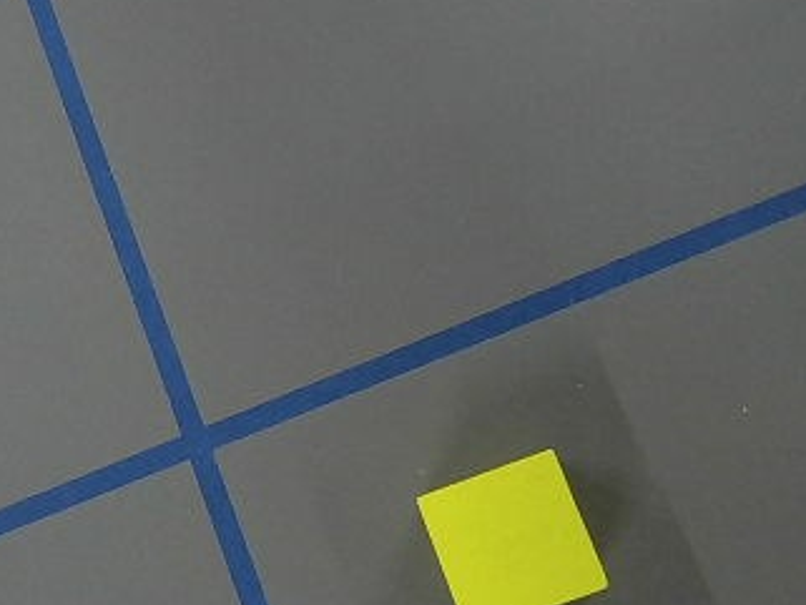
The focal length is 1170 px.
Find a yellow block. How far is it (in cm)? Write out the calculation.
Location: (515, 556)
Opposite edges: (443, 567), (580, 518)
Span in the image = √((580 - 443)² + (567 - 518)²) = 145 px
Actual span ≈ 4.9 cm
Depth = focal length · actual span / span in the image = 1170 · 4.9 / 145 = 39.5 cm
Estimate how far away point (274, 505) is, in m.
0.463
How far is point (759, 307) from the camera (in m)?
0.449
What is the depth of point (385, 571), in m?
0.451
